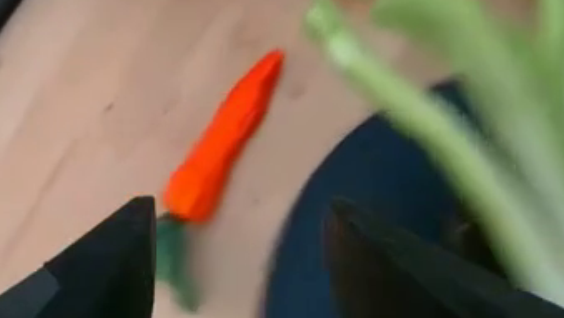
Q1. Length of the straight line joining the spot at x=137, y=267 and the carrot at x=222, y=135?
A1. Approximately 12.4 in.

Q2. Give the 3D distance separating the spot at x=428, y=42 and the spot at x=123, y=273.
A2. Close to 7.9 in.

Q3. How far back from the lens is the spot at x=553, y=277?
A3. Looks like 11.5 in.

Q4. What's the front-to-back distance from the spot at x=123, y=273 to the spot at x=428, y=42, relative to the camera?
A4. The spot at x=428, y=42 is farther by 6.7 in.

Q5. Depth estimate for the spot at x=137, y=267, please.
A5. I'd say 3.0 in.

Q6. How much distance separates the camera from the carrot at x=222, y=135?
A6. Its depth is about 15.4 in.

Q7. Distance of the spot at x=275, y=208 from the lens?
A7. Looks like 16.0 in.

